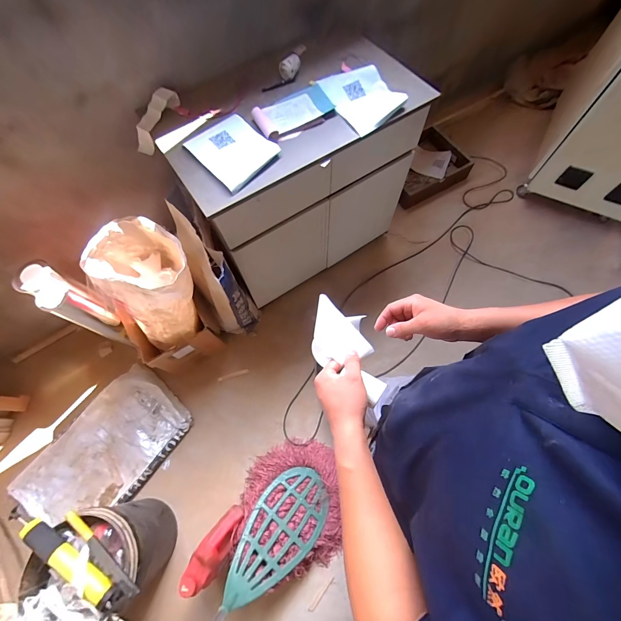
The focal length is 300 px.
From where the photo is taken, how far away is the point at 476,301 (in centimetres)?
183.0

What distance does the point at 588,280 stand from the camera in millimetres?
1694

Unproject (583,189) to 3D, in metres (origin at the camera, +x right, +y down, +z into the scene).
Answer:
(1.588, -0.706, 1.762)

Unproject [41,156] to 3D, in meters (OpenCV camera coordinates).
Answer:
(-0.924, -0.528, 1.035)

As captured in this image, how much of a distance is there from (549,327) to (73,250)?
1.600m

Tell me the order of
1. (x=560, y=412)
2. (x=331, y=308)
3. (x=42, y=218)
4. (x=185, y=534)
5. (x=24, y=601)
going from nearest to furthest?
(x=560, y=412), (x=331, y=308), (x=24, y=601), (x=42, y=218), (x=185, y=534)

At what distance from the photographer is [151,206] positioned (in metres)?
1.276

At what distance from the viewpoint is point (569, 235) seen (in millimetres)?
1993

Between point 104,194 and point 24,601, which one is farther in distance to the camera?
point 104,194

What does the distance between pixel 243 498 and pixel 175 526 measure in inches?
12.32

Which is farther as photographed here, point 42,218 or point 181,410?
point 181,410

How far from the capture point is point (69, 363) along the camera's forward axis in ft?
5.179

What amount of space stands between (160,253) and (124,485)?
1.033 metres

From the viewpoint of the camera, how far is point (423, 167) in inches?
85.34

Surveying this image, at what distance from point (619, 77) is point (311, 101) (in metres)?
1.593

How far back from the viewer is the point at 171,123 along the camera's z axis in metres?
1.054

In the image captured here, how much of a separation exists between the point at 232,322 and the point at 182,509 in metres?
0.846

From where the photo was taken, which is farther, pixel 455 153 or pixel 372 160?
pixel 455 153

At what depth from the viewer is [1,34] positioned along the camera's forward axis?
79.5 centimetres

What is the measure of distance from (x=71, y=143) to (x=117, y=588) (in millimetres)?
1428

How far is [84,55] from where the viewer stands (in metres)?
0.915

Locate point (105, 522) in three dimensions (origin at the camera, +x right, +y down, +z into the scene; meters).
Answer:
(-0.668, 0.688, 0.985)

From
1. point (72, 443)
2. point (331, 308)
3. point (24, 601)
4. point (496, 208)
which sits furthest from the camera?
point (496, 208)
